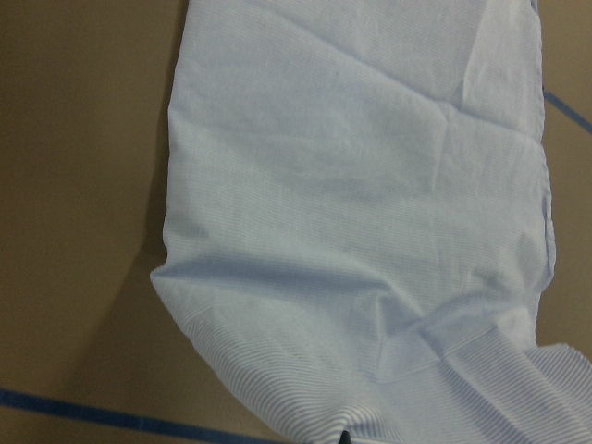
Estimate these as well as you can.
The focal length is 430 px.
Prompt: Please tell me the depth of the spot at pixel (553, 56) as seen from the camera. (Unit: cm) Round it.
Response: 44 centimeters.

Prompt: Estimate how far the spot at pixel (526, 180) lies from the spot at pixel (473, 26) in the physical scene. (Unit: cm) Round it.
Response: Roughly 16 centimeters in a straight line.

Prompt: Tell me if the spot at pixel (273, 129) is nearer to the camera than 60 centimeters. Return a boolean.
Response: True

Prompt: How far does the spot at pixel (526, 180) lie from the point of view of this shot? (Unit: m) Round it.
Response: I'd estimate 0.43 meters.

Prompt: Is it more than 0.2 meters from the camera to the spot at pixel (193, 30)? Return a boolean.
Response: True

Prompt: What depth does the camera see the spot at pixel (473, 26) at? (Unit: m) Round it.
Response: 0.39 meters or so.

